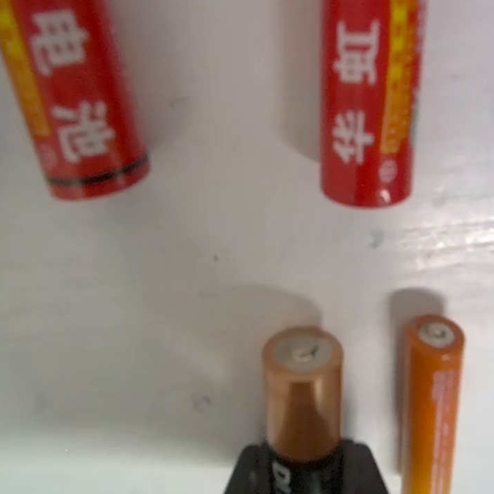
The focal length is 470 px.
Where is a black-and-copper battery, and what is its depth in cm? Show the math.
Position in the image: (304, 353)
Edge pixels: (271, 462), (339, 462)
Apparent size = 339 - 271 = 68 px
Actual size: about 1.2 cm
Distance from the camera = focal length * actual size / apparent size = 470 * 1.2 / 68 = 8.3 cm
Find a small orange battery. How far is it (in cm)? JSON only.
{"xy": [434, 339], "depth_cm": 8.2}
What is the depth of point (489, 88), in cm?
7.0
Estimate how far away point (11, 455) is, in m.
0.093
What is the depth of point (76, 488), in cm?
9.8
